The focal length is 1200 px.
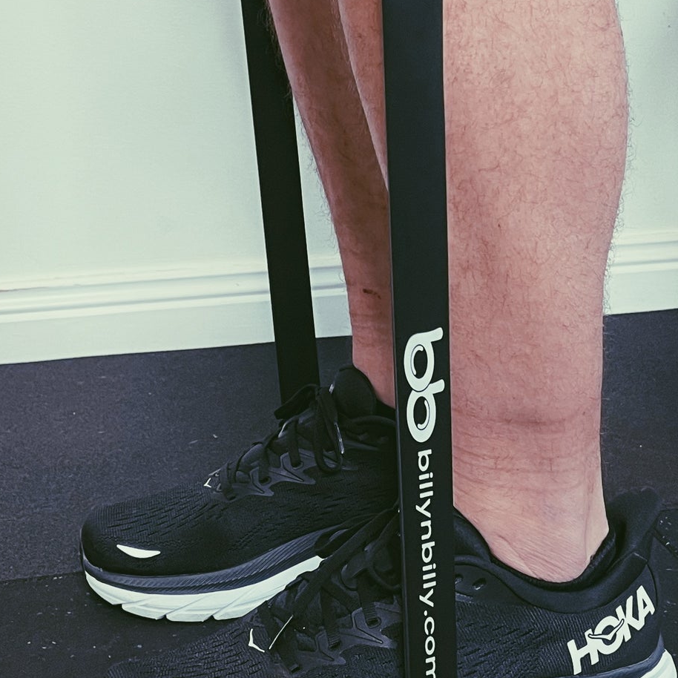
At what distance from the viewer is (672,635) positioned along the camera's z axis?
0.97 m

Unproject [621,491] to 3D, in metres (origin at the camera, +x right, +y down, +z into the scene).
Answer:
(0.29, 0.15, 1.24)

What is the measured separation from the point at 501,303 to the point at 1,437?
0.84 meters

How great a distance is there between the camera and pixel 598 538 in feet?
2.82

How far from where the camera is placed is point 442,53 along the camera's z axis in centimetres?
65

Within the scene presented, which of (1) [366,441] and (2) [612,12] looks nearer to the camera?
(2) [612,12]

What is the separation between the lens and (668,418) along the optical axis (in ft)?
4.60

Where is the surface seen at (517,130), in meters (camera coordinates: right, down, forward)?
(0.11, -0.12, 0.71)

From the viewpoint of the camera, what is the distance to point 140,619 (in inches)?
40.4

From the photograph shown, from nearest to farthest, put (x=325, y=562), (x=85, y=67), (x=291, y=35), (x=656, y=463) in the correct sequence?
1. (x=325, y=562)
2. (x=291, y=35)
3. (x=656, y=463)
4. (x=85, y=67)

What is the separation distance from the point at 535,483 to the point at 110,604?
1.38 ft

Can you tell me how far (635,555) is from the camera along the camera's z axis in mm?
849

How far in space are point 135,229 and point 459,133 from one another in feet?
3.31

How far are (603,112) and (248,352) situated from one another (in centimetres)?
99

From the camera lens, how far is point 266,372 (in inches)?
62.0

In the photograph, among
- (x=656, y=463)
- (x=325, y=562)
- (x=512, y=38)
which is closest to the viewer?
(x=512, y=38)

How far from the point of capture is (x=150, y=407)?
1478 millimetres

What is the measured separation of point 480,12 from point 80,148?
1.01 metres

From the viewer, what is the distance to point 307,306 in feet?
3.66

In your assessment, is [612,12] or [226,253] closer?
[612,12]

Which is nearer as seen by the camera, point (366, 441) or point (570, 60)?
point (570, 60)

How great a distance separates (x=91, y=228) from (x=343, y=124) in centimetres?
75

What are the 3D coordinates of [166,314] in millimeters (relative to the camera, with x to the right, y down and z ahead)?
(-238, -36, 1673)
